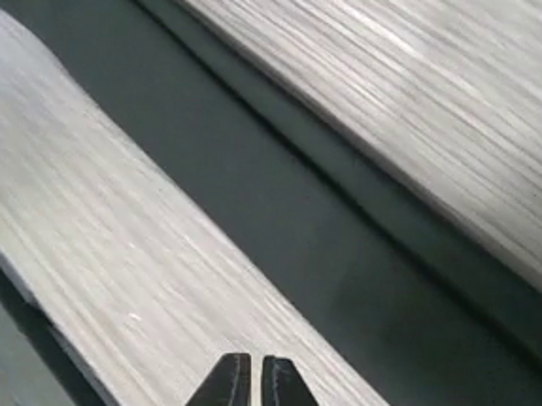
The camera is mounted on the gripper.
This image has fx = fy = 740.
Do you think the spot at pixel column 335, row 169 or the spot at pixel column 187, row 376 is closer to the camera? -> The spot at pixel column 335, row 169
Estimate the true distance between the spot at pixel column 240, row 259 and the spot at pixel column 263, row 184. -> Around 3.2 cm
Would the spot at pixel column 527, row 51 be more than 17 cm from the camera in this shot? -> Nope
Please verify whether the lens is less than 20 cm from the spot at pixel column 389, row 25. -> Yep
How far back from the lens is the spot at pixel column 240, row 259? -> Around 19.8 cm
